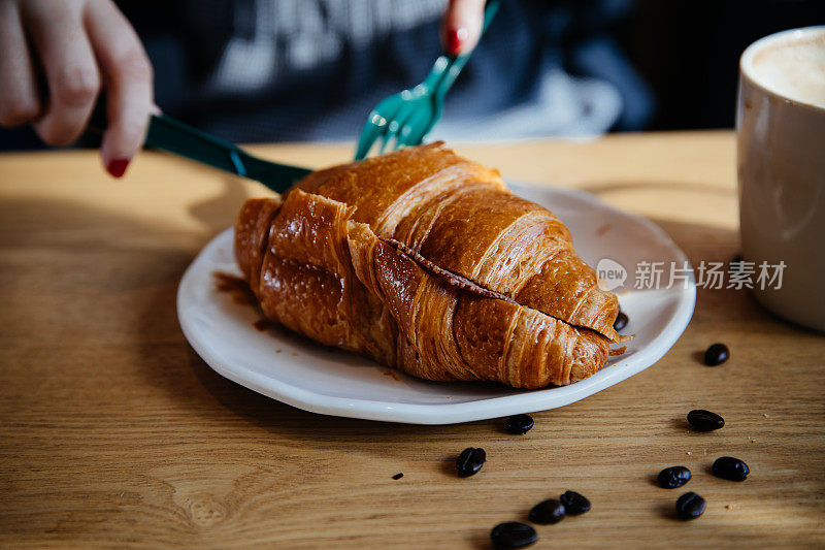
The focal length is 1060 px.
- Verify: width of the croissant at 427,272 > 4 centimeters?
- Yes
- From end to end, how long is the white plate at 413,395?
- Around 18.3 centimeters
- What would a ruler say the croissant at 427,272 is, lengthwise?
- Around 14.7 centimeters
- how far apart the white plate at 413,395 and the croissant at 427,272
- Around 4.5 centimeters
